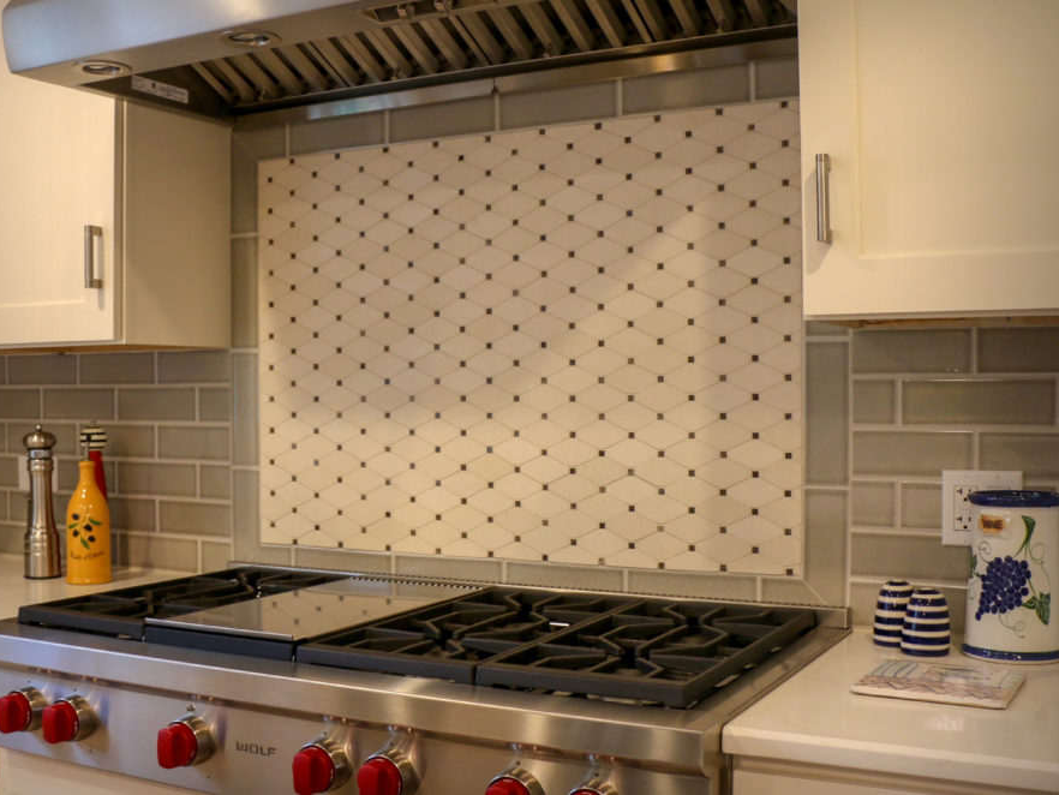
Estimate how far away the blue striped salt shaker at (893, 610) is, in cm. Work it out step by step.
Opposite edges: (898, 580), (883, 646)
Actual size ≈ 9.8 cm
Size in the image = sqrt((898 - 883)^2 + (646 - 580)^2) = 68 px
Focal length ≈ 1140 px
Distance from the camera = focal length * actual size / size in the image = 1140 * 9.8 / 68 = 164.3 cm
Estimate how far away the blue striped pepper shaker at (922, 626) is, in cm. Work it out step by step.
Opposite edges: (925, 587), (925, 657)
Actual size ≈ 9.7 cm
Size in the image = 657 - 587 = 70 px
Distance from the camera = focal length * actual size / size in the image = 1140 * 9.7 / 70 = 158.0 cm
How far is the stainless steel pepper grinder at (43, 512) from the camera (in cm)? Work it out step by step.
Opposite edges: (41, 426), (43, 579)
Actual size ≈ 32.0 cm
Size in the image = sqrt((43 - 41)^2 + (579 - 426)^2) = 153 px
Distance from the camera = focal length * actual size / size in the image = 1140 * 32.0 / 153 = 238.4 cm
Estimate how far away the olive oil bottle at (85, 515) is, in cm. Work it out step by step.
Opposite edges: (88, 460), (88, 585)
Actual size ≈ 25.0 cm
Size in the image = 585 - 460 = 125 px
Distance from the camera = focal length * actual size / size in the image = 1140 * 25.0 / 125 = 228.0 cm
